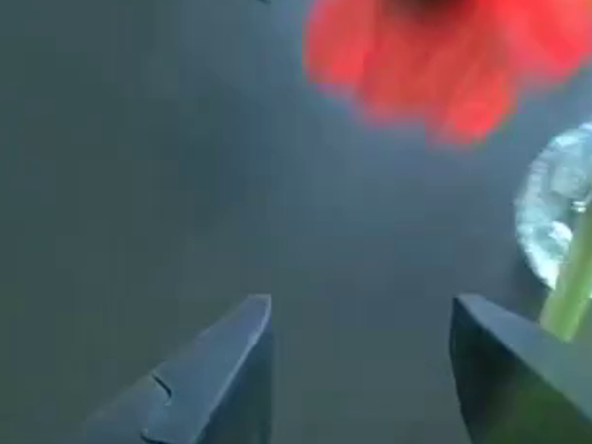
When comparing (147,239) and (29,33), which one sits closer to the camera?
(147,239)

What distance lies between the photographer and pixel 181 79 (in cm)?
39.1

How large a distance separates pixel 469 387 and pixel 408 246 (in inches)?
9.19

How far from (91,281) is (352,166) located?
0.156 metres

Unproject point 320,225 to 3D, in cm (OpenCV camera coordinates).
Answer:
(1.3, 0.2, 33.6)

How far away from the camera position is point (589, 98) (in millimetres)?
353

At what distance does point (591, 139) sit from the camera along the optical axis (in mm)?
338

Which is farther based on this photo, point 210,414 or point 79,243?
point 79,243

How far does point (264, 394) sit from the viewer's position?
93 millimetres

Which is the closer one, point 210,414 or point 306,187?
point 210,414

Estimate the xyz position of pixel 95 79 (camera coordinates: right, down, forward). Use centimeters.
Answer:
(-12.8, -9.1, 39.8)

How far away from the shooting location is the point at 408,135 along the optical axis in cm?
35.5

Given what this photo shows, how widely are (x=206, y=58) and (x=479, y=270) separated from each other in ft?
0.699

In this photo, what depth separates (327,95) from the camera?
1.225ft

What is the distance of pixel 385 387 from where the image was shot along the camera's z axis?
295 millimetres

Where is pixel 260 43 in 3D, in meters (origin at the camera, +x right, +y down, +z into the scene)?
(-0.022, -0.114, 0.397)

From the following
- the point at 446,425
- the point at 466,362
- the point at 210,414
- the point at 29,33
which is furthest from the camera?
the point at 29,33

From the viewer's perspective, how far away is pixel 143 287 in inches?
13.07

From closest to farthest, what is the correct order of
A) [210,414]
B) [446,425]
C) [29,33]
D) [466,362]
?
[210,414]
[466,362]
[446,425]
[29,33]

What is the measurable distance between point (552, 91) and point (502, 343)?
31.6 cm

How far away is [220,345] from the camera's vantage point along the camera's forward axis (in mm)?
83

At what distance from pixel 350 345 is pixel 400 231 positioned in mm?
67

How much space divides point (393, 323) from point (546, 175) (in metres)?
0.117
